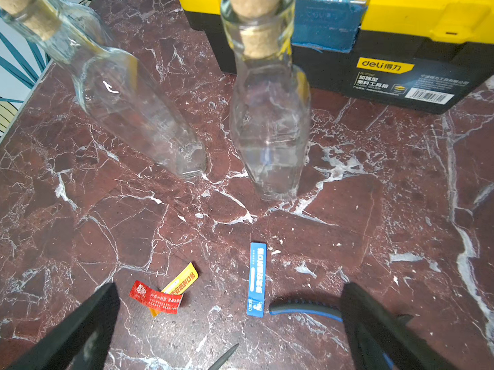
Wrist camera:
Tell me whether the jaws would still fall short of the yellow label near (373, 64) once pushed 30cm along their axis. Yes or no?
No.

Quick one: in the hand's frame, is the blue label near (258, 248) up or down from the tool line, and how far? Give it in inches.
Go 5.5in down.

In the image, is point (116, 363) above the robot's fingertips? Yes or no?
No.

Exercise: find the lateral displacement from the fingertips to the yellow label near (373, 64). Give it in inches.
Just about 6.6in to the right.

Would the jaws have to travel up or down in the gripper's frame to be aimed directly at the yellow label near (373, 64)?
It's up.

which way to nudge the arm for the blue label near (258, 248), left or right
right

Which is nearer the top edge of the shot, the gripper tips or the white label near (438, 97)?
The white label near (438, 97) is closer to the top edge than the gripper tips.

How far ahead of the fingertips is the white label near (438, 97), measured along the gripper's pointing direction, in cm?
About 21.5cm.

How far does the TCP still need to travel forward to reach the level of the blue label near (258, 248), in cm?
Approx. 16.3cm.

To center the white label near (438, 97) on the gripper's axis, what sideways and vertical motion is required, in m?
Shift 0.250m to the right and 0.035m up.

